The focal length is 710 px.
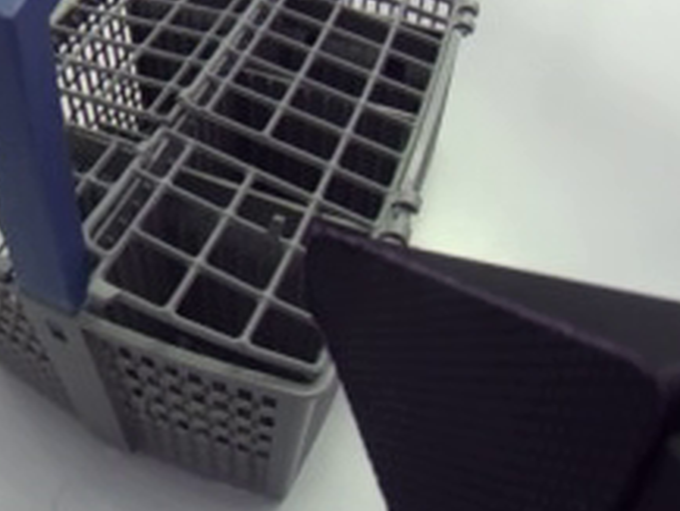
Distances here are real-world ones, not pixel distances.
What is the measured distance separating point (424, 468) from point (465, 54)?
379 millimetres

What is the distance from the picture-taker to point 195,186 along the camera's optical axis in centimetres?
19.9

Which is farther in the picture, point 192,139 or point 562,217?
point 562,217

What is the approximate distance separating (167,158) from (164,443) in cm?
11.2

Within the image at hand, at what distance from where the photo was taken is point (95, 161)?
205mm

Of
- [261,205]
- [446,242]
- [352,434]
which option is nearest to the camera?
[261,205]

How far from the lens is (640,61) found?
0.438 meters

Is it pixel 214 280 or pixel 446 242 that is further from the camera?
pixel 446 242

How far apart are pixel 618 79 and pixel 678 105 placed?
44 mm

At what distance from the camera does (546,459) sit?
62 millimetres

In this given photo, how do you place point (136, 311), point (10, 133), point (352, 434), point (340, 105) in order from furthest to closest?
point (352, 434) > point (340, 105) > point (136, 311) > point (10, 133)

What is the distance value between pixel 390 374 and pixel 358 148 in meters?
0.136

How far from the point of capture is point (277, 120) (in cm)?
21.5

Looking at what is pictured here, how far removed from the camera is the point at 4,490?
255 mm

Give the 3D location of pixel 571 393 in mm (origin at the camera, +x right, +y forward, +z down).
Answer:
(20, 58, 12)

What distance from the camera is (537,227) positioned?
35.6 centimetres

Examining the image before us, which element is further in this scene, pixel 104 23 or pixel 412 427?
pixel 104 23

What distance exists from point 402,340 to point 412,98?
0.161 m

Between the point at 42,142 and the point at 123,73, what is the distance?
0.102m

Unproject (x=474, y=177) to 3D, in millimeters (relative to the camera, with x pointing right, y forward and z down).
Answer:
(72, 372, -38)

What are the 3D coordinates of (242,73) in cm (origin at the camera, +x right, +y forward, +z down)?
(-3.3, 24.0, -6.3)

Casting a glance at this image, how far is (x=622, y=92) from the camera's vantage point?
419 millimetres

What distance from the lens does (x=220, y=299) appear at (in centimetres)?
18.3
